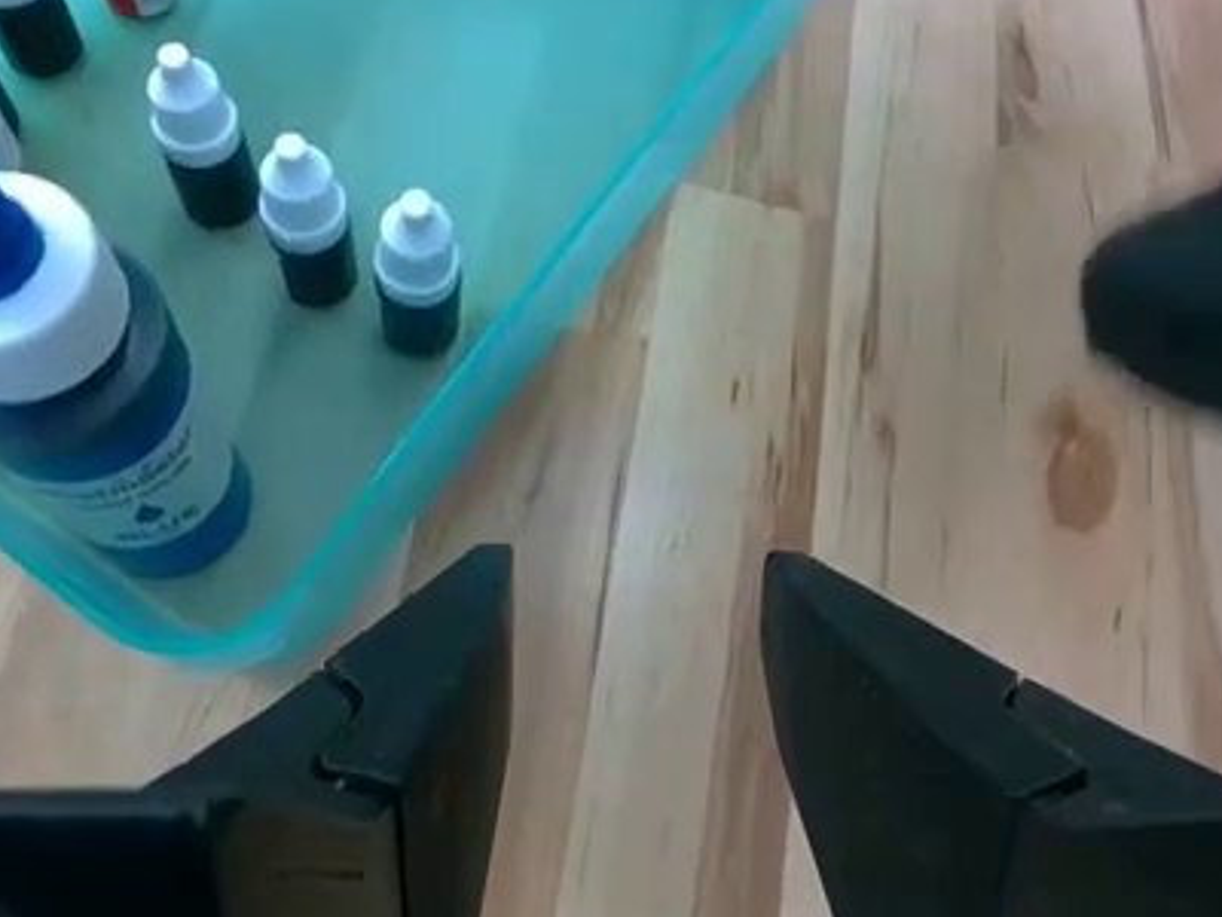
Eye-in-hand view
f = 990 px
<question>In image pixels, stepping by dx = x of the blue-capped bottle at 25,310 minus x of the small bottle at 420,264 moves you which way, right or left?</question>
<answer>Left.</answer>
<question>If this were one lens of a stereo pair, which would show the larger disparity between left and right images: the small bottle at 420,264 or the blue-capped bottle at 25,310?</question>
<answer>The blue-capped bottle.</answer>
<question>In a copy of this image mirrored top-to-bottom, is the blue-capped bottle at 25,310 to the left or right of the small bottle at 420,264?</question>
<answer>Left.</answer>
